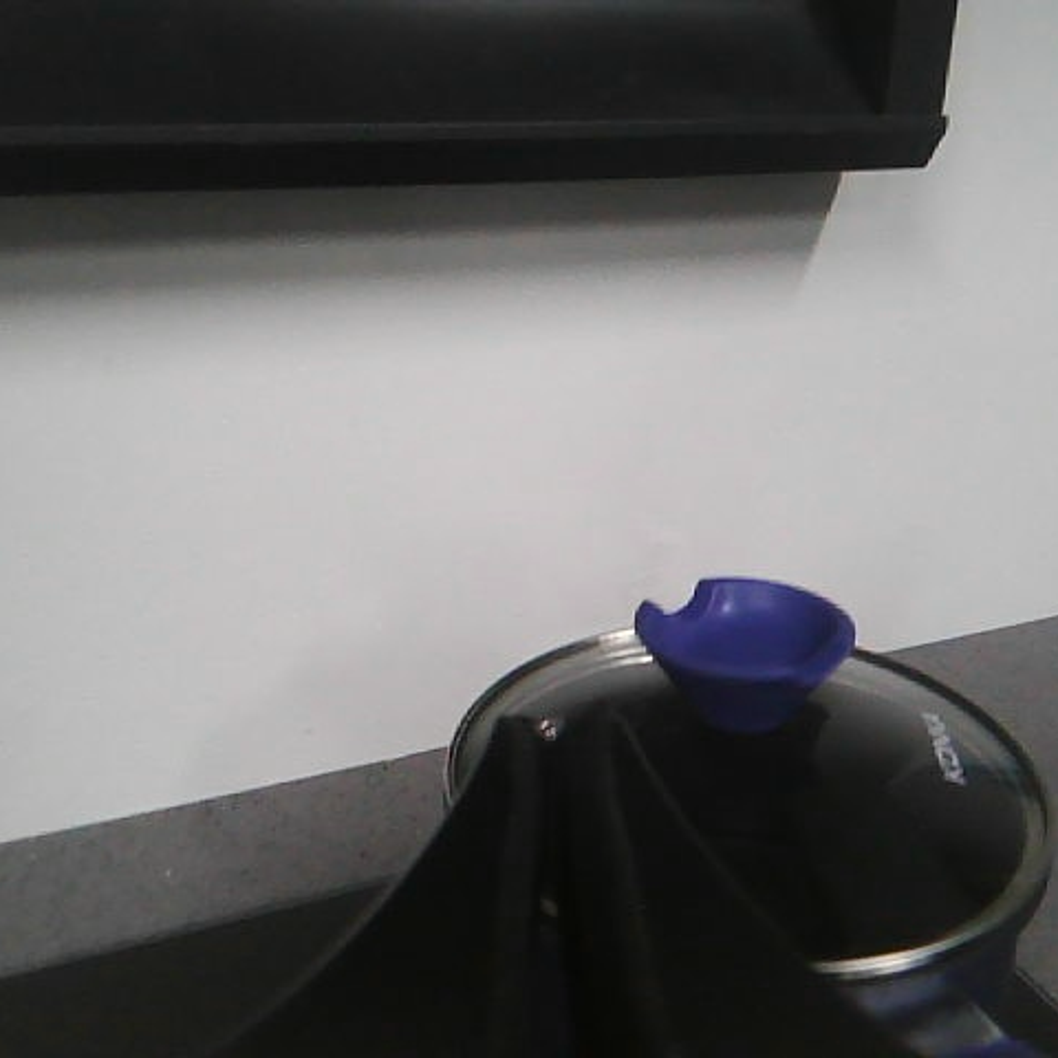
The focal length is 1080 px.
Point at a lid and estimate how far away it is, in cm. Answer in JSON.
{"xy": [882, 821], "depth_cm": 29.0}
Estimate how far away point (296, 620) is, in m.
0.53
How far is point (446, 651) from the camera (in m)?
0.56
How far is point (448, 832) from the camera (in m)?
0.09
